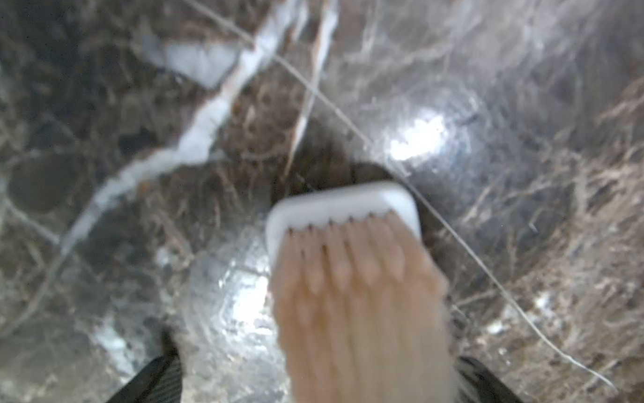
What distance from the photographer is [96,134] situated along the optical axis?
0.067 meters

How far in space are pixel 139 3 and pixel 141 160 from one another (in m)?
0.030

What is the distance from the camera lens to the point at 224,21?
0.060 m

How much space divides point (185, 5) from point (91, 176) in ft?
0.138

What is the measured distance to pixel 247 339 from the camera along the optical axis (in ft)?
0.315

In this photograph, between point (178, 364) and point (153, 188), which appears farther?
point (178, 364)

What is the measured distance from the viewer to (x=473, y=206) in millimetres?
83

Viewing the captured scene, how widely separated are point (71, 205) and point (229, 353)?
0.058 meters

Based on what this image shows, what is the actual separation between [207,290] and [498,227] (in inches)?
3.18

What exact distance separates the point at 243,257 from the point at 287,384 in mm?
49

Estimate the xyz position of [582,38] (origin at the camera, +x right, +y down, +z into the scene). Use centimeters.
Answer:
(5.5, -3.3, 6.8)

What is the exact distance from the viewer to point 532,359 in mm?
111

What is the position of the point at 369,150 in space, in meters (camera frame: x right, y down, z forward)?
(0.011, -0.011, 0.074)

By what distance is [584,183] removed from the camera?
83mm

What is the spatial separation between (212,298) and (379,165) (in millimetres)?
57

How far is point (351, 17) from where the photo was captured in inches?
2.45

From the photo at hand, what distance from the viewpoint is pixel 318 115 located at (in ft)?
0.229

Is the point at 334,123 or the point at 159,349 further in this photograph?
the point at 159,349

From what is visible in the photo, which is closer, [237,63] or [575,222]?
[237,63]

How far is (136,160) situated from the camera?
0.230 ft

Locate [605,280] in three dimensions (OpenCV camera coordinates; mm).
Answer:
(85, 22, 98)
